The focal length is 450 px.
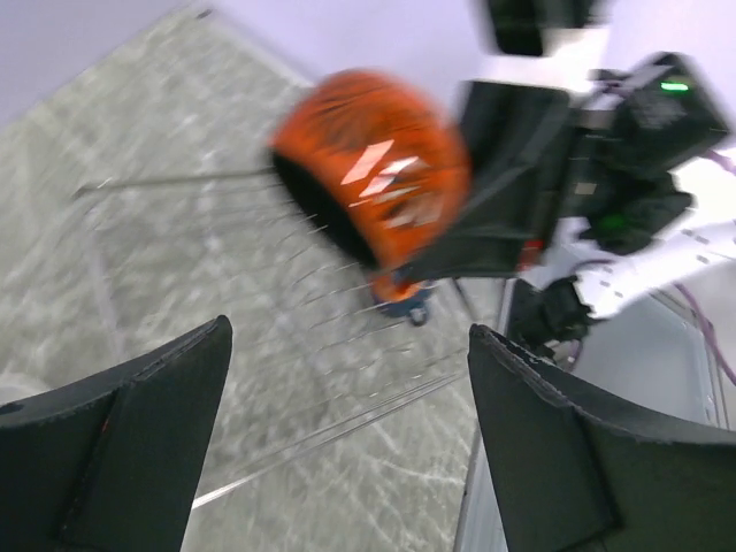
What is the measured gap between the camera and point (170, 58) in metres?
0.68

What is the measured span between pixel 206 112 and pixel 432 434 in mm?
562

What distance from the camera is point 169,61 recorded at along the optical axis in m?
0.68

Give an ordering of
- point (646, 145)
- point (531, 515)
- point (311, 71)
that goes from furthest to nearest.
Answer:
point (311, 71) → point (646, 145) → point (531, 515)

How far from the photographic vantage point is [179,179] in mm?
594

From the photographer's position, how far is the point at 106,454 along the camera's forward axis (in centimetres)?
7.9

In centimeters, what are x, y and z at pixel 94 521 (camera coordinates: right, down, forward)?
(-4.7, 4.2, 7.7)

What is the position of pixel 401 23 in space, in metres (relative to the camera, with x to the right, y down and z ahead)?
(0.057, -0.411, 0.719)

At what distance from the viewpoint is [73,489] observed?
0.07 m

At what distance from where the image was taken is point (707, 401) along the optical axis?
91.1cm

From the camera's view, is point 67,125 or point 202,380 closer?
point 202,380

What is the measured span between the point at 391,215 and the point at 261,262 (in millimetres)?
456

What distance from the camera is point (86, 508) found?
0.243ft

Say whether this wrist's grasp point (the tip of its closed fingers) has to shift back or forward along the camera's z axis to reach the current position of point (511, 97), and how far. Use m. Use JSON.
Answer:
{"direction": "forward", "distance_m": 0.095}

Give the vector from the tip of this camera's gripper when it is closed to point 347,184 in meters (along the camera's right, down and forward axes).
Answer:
(-0.001, -0.050, 0.007)

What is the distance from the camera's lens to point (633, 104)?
0.26 metres

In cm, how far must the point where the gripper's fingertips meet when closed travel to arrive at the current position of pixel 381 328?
48.8

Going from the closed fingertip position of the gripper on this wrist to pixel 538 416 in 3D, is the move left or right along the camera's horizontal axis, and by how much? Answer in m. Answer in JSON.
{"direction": "right", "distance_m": 0.040}

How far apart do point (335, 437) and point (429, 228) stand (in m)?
0.42

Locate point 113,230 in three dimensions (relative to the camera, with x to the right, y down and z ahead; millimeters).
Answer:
(-298, -57, 526)

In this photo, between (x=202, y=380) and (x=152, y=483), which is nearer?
(x=152, y=483)

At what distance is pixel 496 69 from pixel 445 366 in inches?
18.38

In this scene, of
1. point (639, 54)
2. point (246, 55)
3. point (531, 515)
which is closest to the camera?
point (531, 515)

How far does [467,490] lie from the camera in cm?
58.1

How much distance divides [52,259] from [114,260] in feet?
0.20

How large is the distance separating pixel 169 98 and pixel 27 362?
1.334 feet
